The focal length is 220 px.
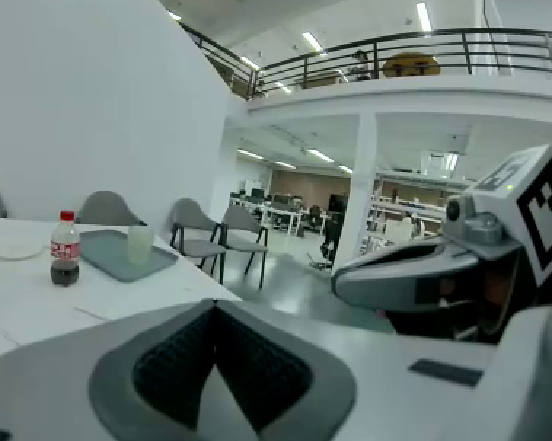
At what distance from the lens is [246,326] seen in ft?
0.288

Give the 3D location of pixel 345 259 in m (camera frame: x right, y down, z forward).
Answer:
(0.975, 0.547, 3.157)

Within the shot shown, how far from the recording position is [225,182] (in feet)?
17.135

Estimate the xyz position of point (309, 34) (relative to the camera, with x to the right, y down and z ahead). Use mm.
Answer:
(1242, -5036, 5001)

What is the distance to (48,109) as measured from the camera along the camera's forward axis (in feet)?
2.683

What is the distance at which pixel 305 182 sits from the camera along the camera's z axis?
6231 mm

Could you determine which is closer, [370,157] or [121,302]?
[121,302]

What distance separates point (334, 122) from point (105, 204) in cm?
367.8

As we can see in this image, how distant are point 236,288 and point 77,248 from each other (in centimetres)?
203.2

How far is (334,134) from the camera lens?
4.527 m

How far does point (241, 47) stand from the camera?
5.953 meters

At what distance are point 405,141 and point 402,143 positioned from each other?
11.5 centimetres

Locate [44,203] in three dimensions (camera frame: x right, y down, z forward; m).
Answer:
(-1.524, -0.071, 0.950)

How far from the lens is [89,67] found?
94.3 cm

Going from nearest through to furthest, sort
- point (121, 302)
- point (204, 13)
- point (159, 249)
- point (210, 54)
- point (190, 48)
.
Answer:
point (121, 302)
point (159, 249)
point (190, 48)
point (210, 54)
point (204, 13)

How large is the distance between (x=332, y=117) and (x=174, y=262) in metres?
3.513

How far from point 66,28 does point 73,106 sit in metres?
0.615

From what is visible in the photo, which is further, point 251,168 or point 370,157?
point 251,168

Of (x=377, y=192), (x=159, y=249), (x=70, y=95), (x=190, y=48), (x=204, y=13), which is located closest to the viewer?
(x=159, y=249)

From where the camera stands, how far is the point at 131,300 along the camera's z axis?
374 mm

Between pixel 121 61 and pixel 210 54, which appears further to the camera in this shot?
pixel 210 54

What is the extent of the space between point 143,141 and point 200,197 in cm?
77.7

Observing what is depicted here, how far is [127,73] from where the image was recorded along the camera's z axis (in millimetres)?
1178
